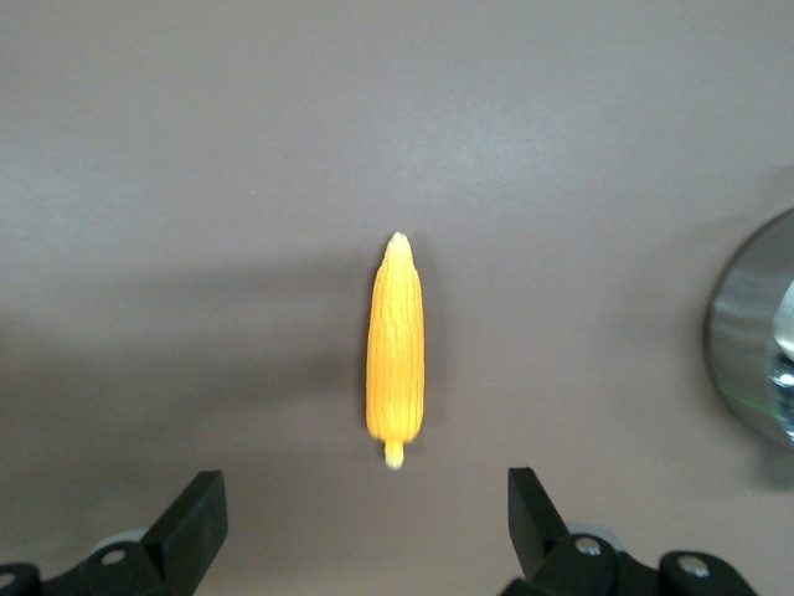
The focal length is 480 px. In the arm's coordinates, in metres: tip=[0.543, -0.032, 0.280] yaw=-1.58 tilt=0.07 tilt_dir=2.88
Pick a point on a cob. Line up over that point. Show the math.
Cob: at (395, 349)
Going straight down, the gripper lands at: (388, 321)
Offset right in the image ≈ 0.005 m
Offset up in the image ≈ -0.023 m
Image right, in the arm's axes = (cos(yaw), sin(yaw)) = (cos(-1.58), sin(-1.58)) = (-0.009, -1.000)
Image up, in the arm's axes = (-sin(yaw), cos(yaw)) = (1.000, -0.009)
Move = offset right × image right + offset up × image up = 0.005 × (-0.009, -1.000) + (-0.023) × (1.000, -0.009) = (-0.023, -0.005) m
Target = tip + move = (0.543, -0.032) + (-0.023, -0.005) = (0.520, -0.037) m
Length of the move = √((-0.023)² + (-0.005)²) = 0.024 m
Already lined up (within 0.02 m)? 0.024 ≥ 0.02, so no
